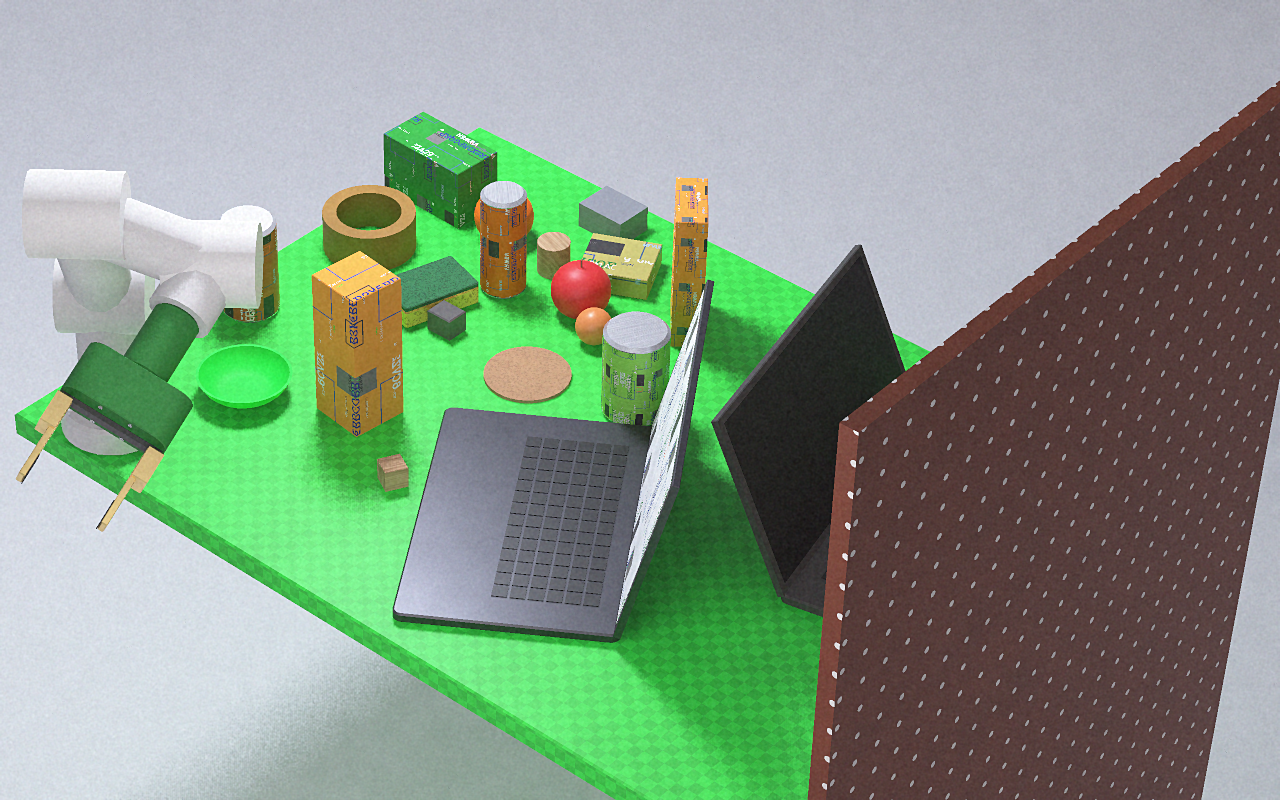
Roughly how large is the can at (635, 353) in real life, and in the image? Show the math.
Physical size: about 12.3 cm
Edge pixels: (633, 424), (637, 312)
Size in pixels = sqrt((637 - 633)^2 + (424 - 312)^2) = 112 px
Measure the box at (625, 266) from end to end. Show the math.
Physical size: about 7.7 cm
Edge pixels: (591, 261), (657, 272)
Size in pixels = sqrt((657 - 591)^2 + (272 - 261)^2) = 67 px
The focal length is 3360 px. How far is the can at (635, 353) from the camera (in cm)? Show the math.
Depth = focal length * physical size / size in pixels = 3360 * 12.3 / 112 = 369.0 cm
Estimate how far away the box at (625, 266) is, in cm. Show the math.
Depth = focal length * physical size / size in pixels = 3360 * 7.7 / 67 = 386.1 cm
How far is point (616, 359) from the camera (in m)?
3.63
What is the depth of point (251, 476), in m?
3.60
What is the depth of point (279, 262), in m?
3.90
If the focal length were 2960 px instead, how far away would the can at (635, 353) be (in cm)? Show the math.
Depth = focal length * physical size / size in pixels = 2960 * 12.3 / 112 = 325.1 cm
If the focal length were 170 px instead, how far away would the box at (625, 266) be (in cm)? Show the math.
Depth = focal length * physical size / size in pixels = 170 * 7.7 / 67 = 19.5 cm
